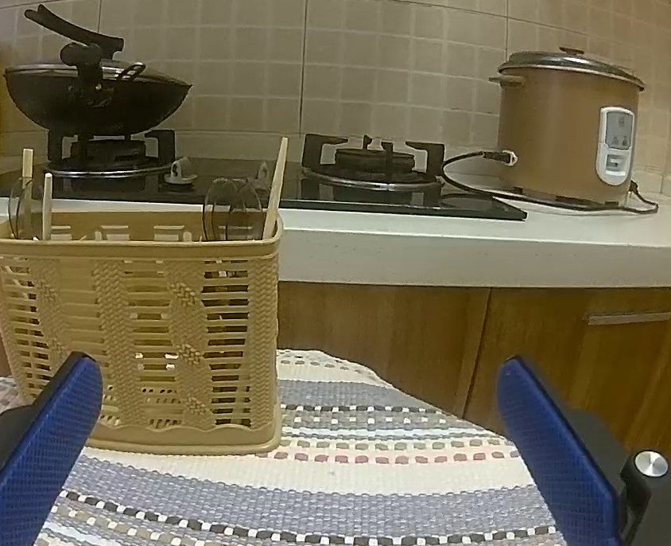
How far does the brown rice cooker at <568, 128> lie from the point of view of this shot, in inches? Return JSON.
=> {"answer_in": 27.4}
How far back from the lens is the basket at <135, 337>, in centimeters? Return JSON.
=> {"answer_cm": 26.5}
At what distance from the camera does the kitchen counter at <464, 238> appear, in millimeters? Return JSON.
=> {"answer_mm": 455}
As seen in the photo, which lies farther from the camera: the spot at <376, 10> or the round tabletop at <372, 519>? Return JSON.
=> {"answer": "spot at <376, 10>"}
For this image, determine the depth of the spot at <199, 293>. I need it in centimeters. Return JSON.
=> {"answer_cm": 26.1}
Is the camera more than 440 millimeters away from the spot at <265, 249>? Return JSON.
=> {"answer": false}
